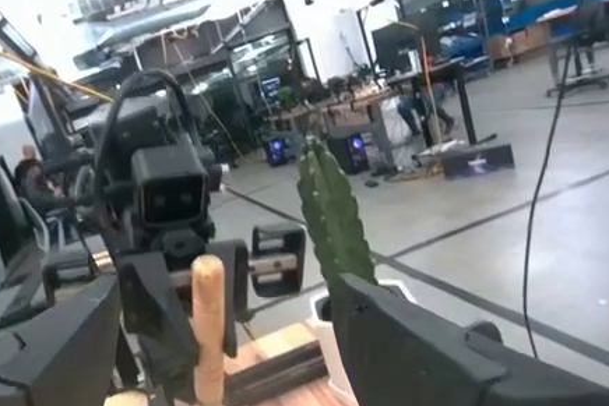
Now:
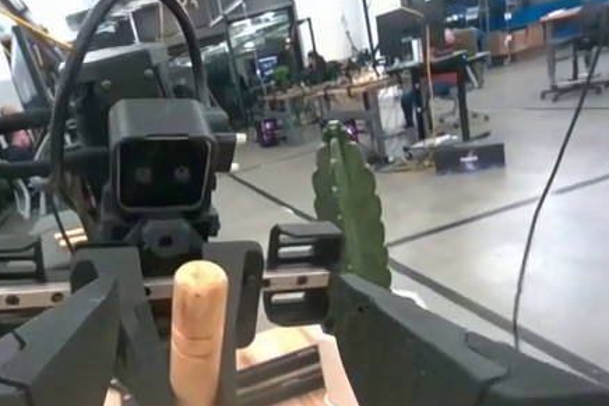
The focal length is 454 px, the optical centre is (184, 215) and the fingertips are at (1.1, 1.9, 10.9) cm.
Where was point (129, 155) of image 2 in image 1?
[149, 188]
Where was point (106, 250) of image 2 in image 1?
[141, 255]
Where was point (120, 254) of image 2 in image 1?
[151, 257]
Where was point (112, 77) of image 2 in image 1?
[130, 130]
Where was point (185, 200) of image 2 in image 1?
[189, 214]
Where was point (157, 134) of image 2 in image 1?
[167, 173]
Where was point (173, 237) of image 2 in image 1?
[185, 242]
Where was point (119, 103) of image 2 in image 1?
[138, 151]
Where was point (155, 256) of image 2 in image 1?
[174, 256]
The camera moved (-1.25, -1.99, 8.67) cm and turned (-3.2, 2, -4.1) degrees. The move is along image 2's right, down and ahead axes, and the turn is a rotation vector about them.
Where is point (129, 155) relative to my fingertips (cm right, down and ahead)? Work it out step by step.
Match in image 1: (149, 188)
Lens distortion: small
Corrected for the turn = (149, 188) rotated by (3.2, -2, 4.1) degrees = (136, 159)
Shift in x = 136 − 129 = 7 px, too small to triangulate
Estimated depth ≈ 20.6 cm
Right of the camera = (x − centre x) × depth ÷ focal length = (129 − 184) × 20.6 ÷ 454 = -2.5 cm
Down from the camera = (y − centre y) × depth ÷ focal length = (155 − 215) × 20.6 ÷ 454 = -2.7 cm
From the fingertips = (right, down, depth) − fingertips = (-2.5, -2.7, 20.6) − (1.1, 1.9, 10.9) = (-3.6, -4.6, 9.7) cm
Would the fingertips close on that exact spot? no
